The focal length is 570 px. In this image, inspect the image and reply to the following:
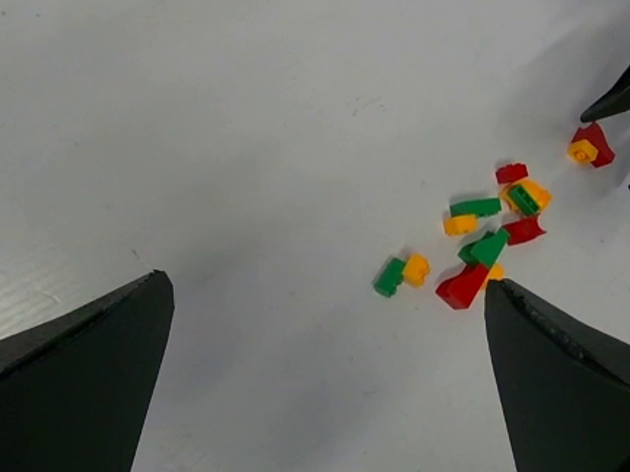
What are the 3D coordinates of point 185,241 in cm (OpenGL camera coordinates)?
(-7.0, -0.3, -31.9)

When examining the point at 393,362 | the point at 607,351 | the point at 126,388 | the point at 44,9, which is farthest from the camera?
the point at 393,362

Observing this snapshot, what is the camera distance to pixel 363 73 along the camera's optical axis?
1.248 feet

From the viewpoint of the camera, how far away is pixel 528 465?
0.379ft

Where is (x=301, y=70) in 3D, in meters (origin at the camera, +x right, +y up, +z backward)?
(-0.008, 0.106, -0.363)

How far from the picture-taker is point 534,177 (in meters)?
0.423

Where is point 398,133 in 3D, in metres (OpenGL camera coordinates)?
(0.057, 0.070, -0.383)

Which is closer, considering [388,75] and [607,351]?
[607,351]

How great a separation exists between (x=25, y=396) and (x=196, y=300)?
230 millimetres

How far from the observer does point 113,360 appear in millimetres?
118

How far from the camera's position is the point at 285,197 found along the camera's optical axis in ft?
1.133

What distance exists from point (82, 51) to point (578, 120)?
368mm

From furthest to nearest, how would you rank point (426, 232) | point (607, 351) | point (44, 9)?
point (426, 232)
point (44, 9)
point (607, 351)

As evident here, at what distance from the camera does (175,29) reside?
336 millimetres

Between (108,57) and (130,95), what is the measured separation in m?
0.024

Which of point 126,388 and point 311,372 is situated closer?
point 126,388

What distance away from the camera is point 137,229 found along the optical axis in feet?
1.020

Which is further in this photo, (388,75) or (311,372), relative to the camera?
(388,75)

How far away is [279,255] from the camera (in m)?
0.338

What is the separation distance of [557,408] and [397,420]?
0.864 feet

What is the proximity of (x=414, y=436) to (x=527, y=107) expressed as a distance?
260 mm

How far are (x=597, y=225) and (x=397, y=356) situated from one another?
0.687 ft

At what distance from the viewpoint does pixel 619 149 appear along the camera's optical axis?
465mm
